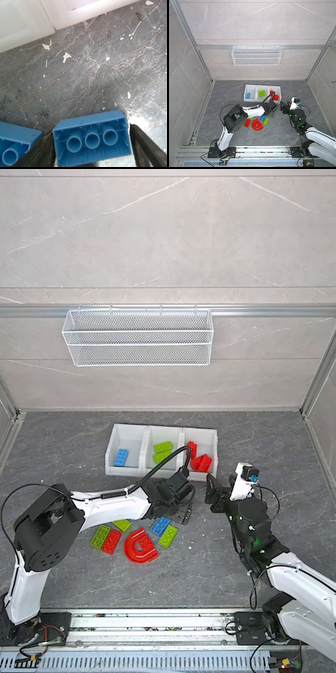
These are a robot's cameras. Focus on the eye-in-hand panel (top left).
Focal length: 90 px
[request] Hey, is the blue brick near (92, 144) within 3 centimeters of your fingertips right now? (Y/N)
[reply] Y
